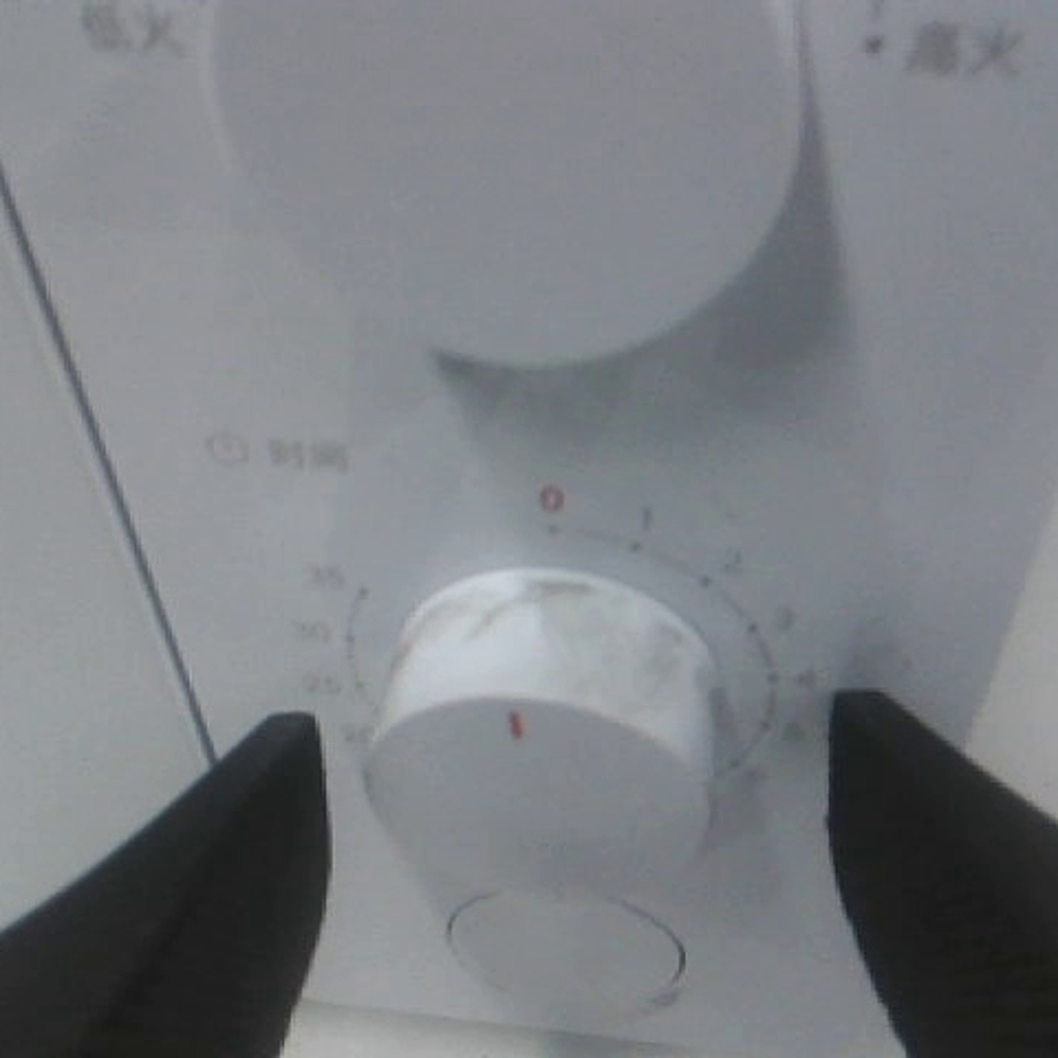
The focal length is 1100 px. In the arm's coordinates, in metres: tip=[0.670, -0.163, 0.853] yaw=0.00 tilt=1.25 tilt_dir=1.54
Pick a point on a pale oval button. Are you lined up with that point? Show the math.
Pale oval button: pixel (567, 948)
Going straight down, the gripper lands at: (569, 776)
Offset right in the picture ≈ 0.006 m
Offset up in the picture ≈ 0.009 m (as if seen from straight overhead; perspective puts the point's pixel below the landing spot)
Picture right, in the arm's axes = (cos(yaw), sin(yaw)) = (cos(0.00), sin(0.00)) = (1.000, 0.000)
Picture up, in the arm's axes = (-sin(yaw), cos(yaw)) = (0.000, 1.000)
Move = offset right × picture right + offset up × picture up = 0.006 × (1.000, 0.000) + 0.009 × (0.000, 1.000) = (0.006, 0.009) m
Target = tip + move = (0.670, -0.163) + (0.006, 0.009) = (0.676, -0.154) m
Length of the move = √(0.006² + 0.009²) = 0.011 m
Lined up (within 0.02 m)? 0.011 < 0.02, so yes
